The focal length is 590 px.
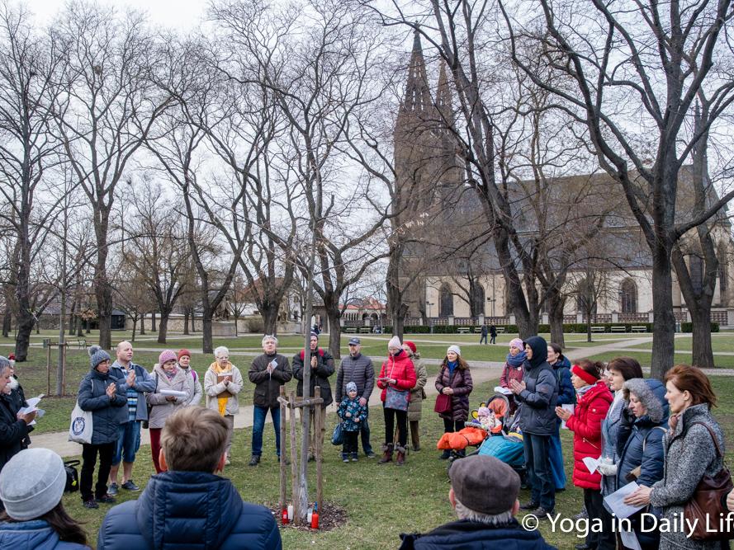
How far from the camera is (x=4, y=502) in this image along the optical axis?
2405 mm

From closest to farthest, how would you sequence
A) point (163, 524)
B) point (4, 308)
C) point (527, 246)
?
point (163, 524) < point (527, 246) < point (4, 308)

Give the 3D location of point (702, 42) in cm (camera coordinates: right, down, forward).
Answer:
(685, -476, 1215)

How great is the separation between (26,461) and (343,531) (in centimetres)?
387

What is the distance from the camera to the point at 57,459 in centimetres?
251

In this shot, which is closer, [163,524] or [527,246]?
[163,524]

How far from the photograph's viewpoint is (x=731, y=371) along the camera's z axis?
816 inches

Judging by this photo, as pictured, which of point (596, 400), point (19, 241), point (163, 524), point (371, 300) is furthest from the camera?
point (371, 300)

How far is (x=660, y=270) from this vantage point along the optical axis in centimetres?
1350

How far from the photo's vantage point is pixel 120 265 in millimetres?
32066

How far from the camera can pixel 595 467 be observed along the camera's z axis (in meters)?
4.82

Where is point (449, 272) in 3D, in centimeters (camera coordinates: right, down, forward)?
(273, -8, 1949)

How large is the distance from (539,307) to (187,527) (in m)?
16.9

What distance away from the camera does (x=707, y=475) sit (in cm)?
357

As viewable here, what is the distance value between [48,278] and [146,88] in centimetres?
1195

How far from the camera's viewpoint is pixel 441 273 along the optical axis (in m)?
20.6

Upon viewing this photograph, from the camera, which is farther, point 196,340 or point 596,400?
point 196,340

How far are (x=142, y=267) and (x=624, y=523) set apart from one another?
35.1 m

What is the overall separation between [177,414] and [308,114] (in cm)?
2063

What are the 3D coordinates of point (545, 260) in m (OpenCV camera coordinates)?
(4.96, -0.41, 16.45)

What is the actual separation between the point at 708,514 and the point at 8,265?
20437 mm

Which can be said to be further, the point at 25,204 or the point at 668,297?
the point at 25,204

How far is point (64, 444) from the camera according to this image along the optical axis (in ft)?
31.6
